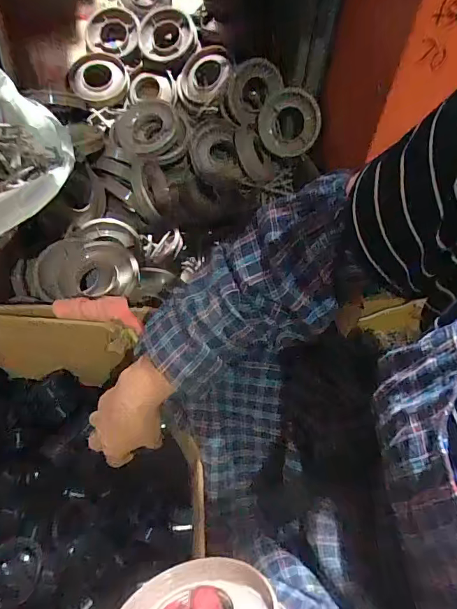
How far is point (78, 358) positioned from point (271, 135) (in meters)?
0.59

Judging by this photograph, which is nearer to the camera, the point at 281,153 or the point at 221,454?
the point at 221,454

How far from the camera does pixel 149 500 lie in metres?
0.53

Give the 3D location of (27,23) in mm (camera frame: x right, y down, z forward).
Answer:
(-481, -673, 989)

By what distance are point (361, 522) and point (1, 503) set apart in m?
0.50

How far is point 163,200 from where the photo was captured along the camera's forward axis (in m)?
0.89

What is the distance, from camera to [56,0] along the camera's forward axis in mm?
906

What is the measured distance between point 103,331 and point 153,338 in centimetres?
18.5

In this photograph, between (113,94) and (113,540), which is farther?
(113,94)

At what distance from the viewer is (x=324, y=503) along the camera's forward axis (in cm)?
38.6

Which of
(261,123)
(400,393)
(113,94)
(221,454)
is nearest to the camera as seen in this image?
(400,393)

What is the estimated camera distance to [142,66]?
98.0cm

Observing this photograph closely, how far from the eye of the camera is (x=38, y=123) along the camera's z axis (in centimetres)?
65.5

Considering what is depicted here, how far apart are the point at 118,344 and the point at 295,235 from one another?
1.137ft

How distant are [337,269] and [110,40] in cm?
99.2

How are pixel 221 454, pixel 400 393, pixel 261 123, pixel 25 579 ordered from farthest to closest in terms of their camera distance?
pixel 261 123 → pixel 25 579 → pixel 221 454 → pixel 400 393

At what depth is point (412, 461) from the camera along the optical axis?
0.753 feet

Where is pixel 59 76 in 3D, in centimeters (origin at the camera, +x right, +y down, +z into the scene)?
(-43.5, -58.5, 106.0)

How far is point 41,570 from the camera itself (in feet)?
1.66

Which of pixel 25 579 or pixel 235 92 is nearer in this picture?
pixel 25 579

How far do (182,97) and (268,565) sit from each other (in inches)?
36.78

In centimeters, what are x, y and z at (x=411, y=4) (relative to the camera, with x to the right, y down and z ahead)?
(37.4, -61.4, 84.6)

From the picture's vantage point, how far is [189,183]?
882 mm
